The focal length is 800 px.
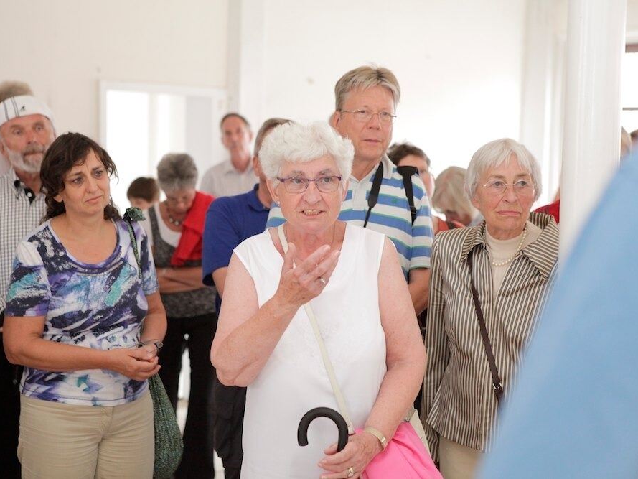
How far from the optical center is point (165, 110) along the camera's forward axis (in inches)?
450

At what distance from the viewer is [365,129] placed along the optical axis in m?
3.26

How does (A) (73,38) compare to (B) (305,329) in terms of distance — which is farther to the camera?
(A) (73,38)

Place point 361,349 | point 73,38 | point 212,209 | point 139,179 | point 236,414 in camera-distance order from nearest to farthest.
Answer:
point 361,349 → point 236,414 → point 212,209 → point 139,179 → point 73,38

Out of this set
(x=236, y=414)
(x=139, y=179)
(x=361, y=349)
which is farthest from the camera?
(x=139, y=179)

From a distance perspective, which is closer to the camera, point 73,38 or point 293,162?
point 293,162

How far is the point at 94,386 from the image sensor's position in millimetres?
3140

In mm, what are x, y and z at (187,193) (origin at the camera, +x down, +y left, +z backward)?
(-268, 765, -4691)

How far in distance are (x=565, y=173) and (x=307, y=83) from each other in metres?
7.57

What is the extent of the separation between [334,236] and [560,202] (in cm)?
72

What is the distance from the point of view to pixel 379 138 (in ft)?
10.7

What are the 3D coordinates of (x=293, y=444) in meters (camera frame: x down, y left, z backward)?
(0.60, 0.07, -2.37)

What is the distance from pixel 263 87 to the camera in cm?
945

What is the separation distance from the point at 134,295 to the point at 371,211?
1016mm

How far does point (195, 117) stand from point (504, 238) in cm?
679

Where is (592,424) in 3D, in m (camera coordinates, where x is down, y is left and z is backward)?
(0.12, -0.17, -0.50)

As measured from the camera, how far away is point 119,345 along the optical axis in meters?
3.20

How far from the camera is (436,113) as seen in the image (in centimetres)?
1077

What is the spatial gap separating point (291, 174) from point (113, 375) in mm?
1198

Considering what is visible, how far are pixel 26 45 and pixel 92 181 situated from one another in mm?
5439

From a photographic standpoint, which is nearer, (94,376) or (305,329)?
(305,329)

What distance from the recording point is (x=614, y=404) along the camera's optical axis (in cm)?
49

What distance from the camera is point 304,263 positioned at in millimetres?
2131
